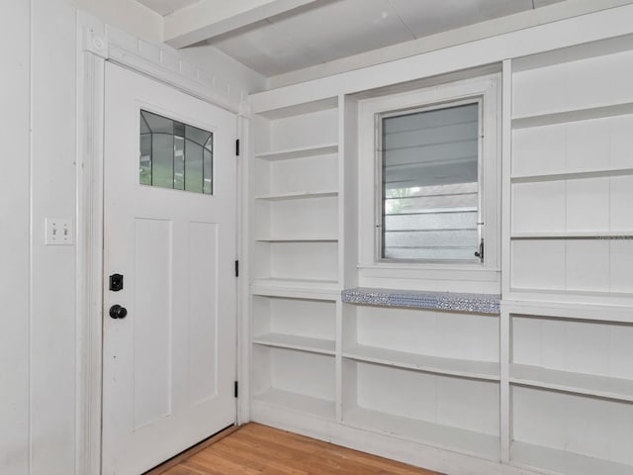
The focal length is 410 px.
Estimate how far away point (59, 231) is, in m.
1.916
